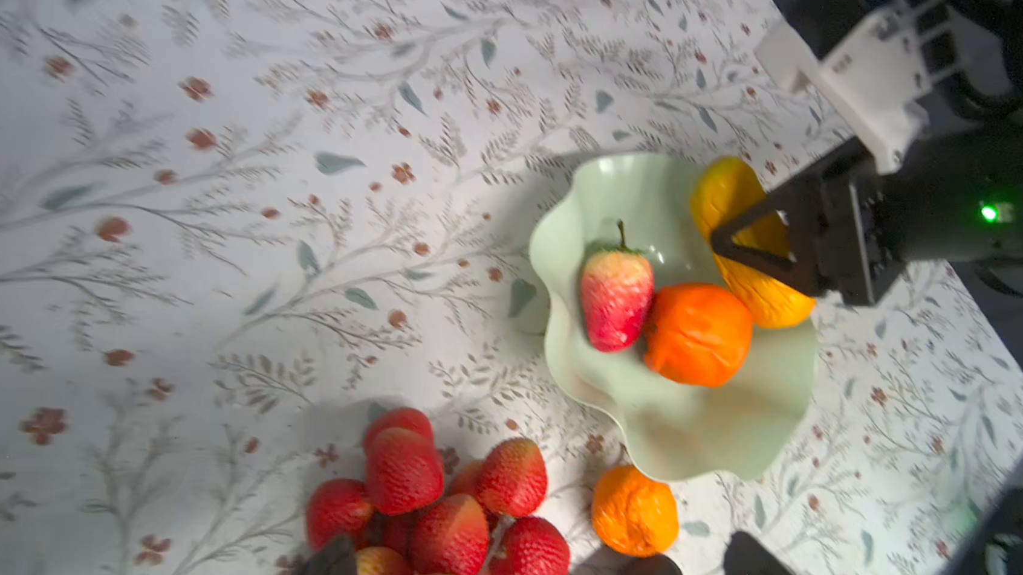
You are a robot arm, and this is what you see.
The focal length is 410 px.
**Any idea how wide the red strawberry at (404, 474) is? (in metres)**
0.035 meters

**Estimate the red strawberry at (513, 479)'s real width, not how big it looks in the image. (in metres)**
0.033 meters

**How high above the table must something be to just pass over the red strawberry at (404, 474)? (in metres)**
0.065 meters

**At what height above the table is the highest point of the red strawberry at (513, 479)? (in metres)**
0.070 meters

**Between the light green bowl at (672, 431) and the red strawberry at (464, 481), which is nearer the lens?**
the red strawberry

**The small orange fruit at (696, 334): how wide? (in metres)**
0.071 meters

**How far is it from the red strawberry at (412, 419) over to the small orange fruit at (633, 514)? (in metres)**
0.138 meters

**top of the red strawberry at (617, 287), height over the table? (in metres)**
0.053 meters

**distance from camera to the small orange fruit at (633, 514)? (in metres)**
0.237 meters

